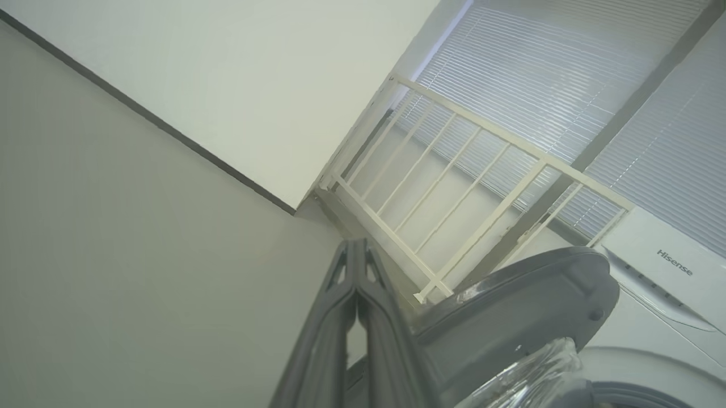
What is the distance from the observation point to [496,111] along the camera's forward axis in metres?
1.645

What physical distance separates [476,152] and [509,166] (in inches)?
7.79

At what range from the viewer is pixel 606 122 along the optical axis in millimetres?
1358

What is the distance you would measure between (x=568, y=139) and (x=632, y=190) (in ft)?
1.252

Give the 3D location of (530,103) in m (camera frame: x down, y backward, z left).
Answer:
(-0.550, -1.561, -0.955)

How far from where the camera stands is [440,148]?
167.1 cm

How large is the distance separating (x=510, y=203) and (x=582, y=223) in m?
0.327

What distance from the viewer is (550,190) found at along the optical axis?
1.357 m

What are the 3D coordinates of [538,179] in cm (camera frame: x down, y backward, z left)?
(-9.7, -139.1, -89.0)

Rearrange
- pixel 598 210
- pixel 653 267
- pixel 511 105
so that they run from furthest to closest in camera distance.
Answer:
pixel 511 105 → pixel 598 210 → pixel 653 267

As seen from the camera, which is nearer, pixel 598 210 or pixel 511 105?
pixel 598 210

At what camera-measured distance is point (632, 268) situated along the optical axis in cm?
47.0

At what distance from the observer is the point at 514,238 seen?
4.566ft

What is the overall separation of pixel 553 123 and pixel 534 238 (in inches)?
25.86

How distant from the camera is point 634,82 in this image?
1320 millimetres

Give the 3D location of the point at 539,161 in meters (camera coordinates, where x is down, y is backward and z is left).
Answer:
(-0.187, -1.369, -0.880)

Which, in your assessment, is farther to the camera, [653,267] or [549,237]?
[549,237]

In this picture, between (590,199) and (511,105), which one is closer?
(590,199)

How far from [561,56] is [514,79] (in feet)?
0.863

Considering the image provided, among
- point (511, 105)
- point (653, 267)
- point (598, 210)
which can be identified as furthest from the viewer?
point (511, 105)

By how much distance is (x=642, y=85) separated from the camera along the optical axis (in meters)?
1.303

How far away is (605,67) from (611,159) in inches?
20.22

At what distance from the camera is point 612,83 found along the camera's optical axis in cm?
137.0
